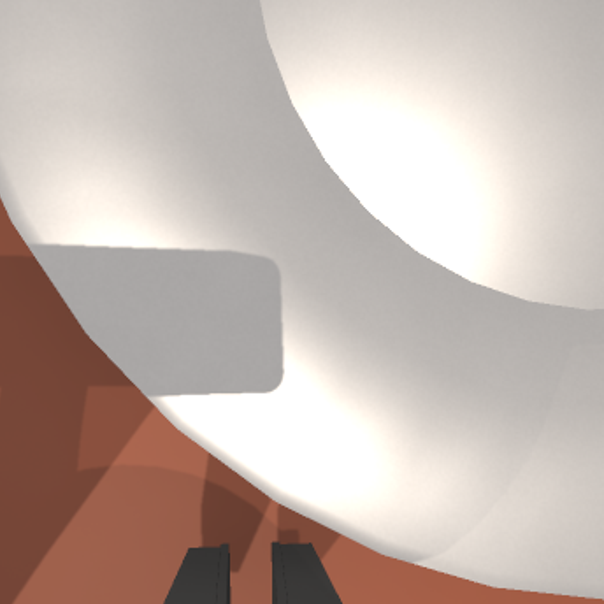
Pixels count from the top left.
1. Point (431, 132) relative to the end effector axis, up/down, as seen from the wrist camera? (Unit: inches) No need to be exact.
up 4
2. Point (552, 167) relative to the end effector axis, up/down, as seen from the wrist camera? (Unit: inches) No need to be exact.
up 3
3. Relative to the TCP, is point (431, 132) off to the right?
Yes
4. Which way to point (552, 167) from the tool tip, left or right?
right
